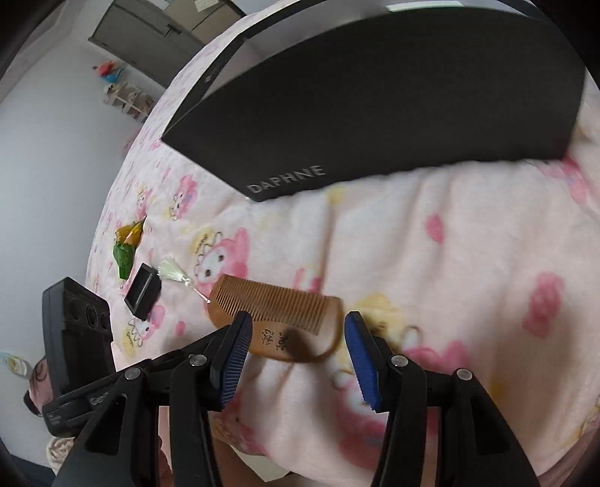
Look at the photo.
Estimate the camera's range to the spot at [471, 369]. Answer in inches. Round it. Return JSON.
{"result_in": 3}
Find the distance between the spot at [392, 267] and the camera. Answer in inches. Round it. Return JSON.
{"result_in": 5}
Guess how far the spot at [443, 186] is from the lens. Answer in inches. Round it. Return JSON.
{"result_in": 5}
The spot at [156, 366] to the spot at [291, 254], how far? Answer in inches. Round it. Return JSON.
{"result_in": 5}
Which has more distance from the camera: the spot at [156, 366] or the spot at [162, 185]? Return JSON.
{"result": "spot at [162, 185]"}
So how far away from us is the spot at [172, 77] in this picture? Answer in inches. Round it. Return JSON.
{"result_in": 75}
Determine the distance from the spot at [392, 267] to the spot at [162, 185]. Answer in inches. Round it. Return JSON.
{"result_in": 16}
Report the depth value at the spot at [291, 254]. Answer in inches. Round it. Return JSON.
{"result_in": 7}
